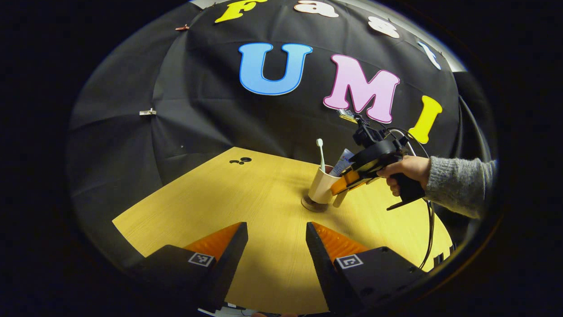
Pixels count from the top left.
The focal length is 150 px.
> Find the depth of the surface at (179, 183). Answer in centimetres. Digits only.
39
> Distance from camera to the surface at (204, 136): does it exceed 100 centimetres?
No.
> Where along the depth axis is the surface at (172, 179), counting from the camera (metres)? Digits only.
0.65
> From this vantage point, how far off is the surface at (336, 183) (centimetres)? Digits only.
35
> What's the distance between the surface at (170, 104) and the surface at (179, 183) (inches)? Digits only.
19
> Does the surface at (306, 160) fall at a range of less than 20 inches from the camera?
No.
